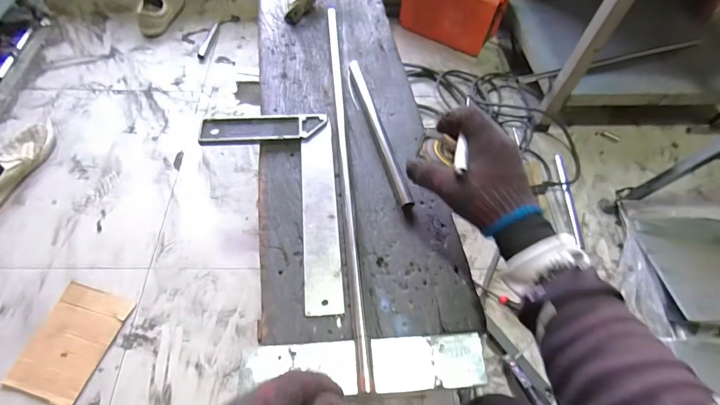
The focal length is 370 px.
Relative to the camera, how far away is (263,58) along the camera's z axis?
63.6cm

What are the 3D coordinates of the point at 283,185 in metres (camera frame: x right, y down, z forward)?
(-0.104, -0.023, 0.500)

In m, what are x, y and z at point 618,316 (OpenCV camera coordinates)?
(0.203, 0.090, 0.295)

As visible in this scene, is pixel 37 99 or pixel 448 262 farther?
pixel 37 99

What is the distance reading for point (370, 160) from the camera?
20.98 inches

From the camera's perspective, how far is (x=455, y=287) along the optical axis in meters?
0.436

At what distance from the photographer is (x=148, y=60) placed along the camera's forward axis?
3.904 feet

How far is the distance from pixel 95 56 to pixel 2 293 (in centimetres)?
79.3

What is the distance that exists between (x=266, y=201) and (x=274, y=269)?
98 millimetres

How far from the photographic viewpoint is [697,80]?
112.0cm

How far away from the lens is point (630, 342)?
0.936 feet

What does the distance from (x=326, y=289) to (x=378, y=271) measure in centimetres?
6.6

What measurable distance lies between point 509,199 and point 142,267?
0.800 m

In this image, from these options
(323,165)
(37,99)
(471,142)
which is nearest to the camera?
(471,142)

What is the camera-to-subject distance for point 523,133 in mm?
1122

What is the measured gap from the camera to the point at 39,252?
2.682 feet

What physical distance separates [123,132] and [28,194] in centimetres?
27.1

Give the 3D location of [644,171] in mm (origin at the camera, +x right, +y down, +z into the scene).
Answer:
(813, -87, 1086)

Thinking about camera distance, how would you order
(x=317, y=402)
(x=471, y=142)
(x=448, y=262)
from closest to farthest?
(x=317, y=402) → (x=471, y=142) → (x=448, y=262)

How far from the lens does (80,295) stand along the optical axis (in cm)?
76.1

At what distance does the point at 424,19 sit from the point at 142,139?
100.2cm

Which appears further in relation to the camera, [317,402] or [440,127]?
[440,127]
